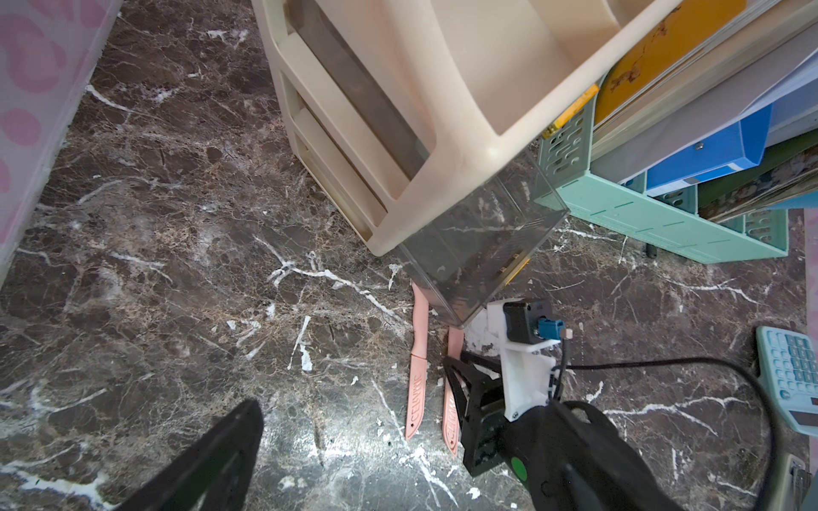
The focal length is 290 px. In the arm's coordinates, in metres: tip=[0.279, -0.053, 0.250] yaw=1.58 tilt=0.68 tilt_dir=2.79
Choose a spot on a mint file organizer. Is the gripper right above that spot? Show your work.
Mint file organizer: pixel (663, 220)
Spot straight below the gripper: (341, 337)
Gap right in the picture ≈ 0.395 m
Gap up in the picture ≈ 0.130 m
Picture right, in the arm's axes = (cos(yaw), sin(yaw)) = (cos(1.58), sin(1.58)) = (-0.009, 1.000)
Picture up, in the arm's axes = (-sin(yaw), cos(yaw)) = (-1.000, -0.009)
Move = gap right × picture right + gap up × picture up = 0.395 × (-0.009, 1.000) + 0.130 × (-1.000, -0.009) = (-0.134, 0.394) m
Goal = tip + move = (0.279, -0.053) + (-0.134, 0.394) = (0.145, 0.341) m
Length of the move = √((-0.134)² + 0.394²) = 0.416 m
Lined up (within 0.02 m)? 0.416 ≥ 0.02, so no
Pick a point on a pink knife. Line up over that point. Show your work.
Pink knife: pixel (416, 405)
Spot straight below the gripper: (341, 337)
Gap right in the picture ≈ 0.085 m
Gap up in the picture ≈ -0.074 m
Picture right, in the arm's axes = (cos(yaw), sin(yaw)) = (cos(1.58), sin(1.58)) = (-0.009, 1.000)
Picture up, in the arm's axes = (-sin(yaw), cos(yaw)) = (-1.000, -0.009)
Move = gap right × picture right + gap up × picture up = 0.085 × (-0.009, 1.000) + (-0.074) × (-1.000, -0.009) = (0.073, 0.086) m
Goal = tip + move = (0.279, -0.053) + (0.073, 0.086) = (0.352, 0.033) m
Length of the move = √(0.073² + 0.086²) = 0.113 m
Lined up already (within 0.02 m)? 0.113 ≥ 0.02, so no
